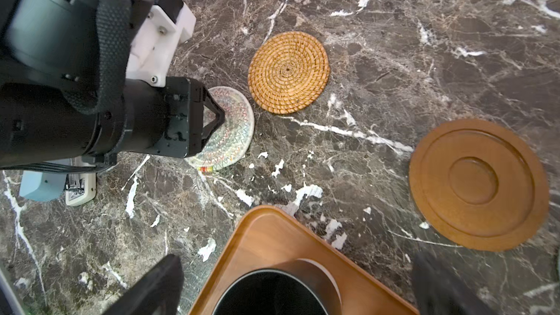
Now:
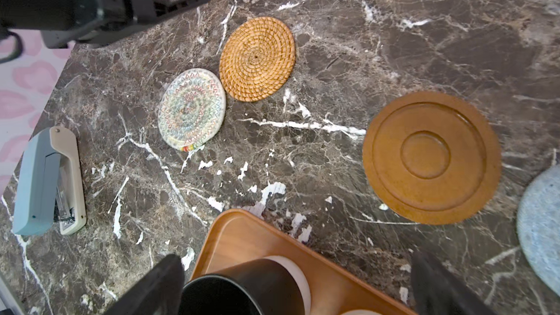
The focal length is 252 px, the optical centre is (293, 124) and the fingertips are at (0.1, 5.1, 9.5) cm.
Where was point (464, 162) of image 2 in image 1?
[511, 193]
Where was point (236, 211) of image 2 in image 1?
[268, 208]
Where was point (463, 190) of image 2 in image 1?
[508, 220]
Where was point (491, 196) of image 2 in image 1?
[536, 230]
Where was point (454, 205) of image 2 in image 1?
[499, 233]
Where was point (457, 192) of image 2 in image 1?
[502, 221]
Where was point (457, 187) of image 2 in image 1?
[502, 217]
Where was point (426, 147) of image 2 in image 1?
[474, 173]
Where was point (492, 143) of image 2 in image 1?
[541, 180]
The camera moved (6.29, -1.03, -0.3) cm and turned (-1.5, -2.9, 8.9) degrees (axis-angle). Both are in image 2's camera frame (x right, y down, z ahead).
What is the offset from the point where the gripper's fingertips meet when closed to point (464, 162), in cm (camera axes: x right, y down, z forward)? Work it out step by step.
Same point in image 1: (511, 193)
Lens distortion: small
With the camera's turn undone = (511, 193) rotated by (1.5, 2.9, -8.9) degrees = (541, 152)
Shift in x = 541 - 464 = 77 px
Pixels from centre = 541 - 293 = 248 px
Depth = (focal length · move right - pixels from centre · move ahead) / shift = (252 · 6.29 - 248 · (-0.3)) / 77 = (1585.08 - (-74.4)) / 77 = 1659.48 / 77 = 21.6 cm
Right of the camera ≈ 14.7 cm
Down from the camera ≈ 3.0 cm
Offset = (right, down, depth) - fingertips = (14.7, 3.0, 21.6) - (0.1, 5.1, 9.5) = (14.6, -2.1, 12.1) cm
Between the fingers? no
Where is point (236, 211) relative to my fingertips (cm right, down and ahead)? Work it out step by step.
Same point in image 1: (268, 208)
Lens distortion: small
With the camera's turn undone = (268, 208) rotated by (1.5, 2.9, -8.9) degrees = (294, 202)
Shift in x = 294 - 236 = 58 px
Pixels from centre = 294 - 293 = 1 px
Depth = (focal length · move right - pixels from centre · move ahead) / shift = (252 · 6.29 - 1 · (-0.3)) / 58 = (1585.08 - (-0.3)) / 58 = 1585.38 / 58 = 27.3 cm
Right of the camera ≈ -6.3 cm
Down from the camera ≈ 8.8 cm
Offset = (right, down, depth) - fingertips = (-6.3, 8.8, 27.3) - (0.1, 5.1, 9.5) = (-6.4, 3.7, 17.8) cm
Between the fingers? no
